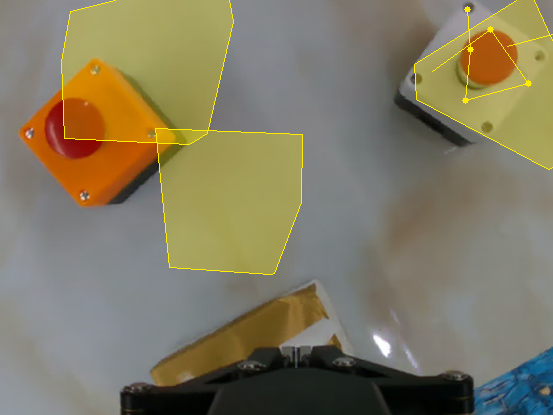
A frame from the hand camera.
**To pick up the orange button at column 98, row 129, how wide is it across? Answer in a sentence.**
I'd say 3.9 centimeters.

